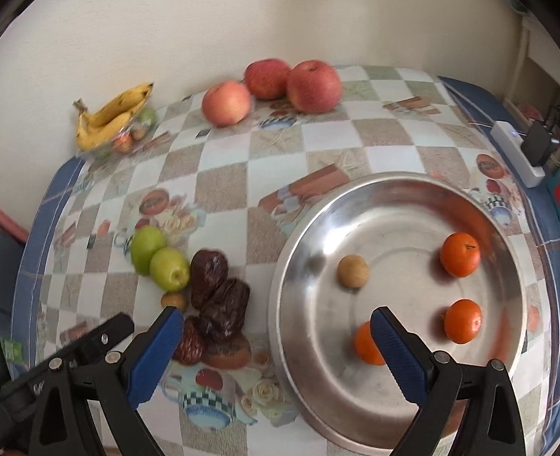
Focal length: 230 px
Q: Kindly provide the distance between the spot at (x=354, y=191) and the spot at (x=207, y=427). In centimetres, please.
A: 25
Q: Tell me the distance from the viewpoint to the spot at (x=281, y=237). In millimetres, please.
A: 215
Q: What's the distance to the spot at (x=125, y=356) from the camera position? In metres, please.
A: 0.06
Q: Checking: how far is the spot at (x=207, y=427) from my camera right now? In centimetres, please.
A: 14
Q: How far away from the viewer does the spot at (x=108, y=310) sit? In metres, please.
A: 0.21
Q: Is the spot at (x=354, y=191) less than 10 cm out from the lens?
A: no
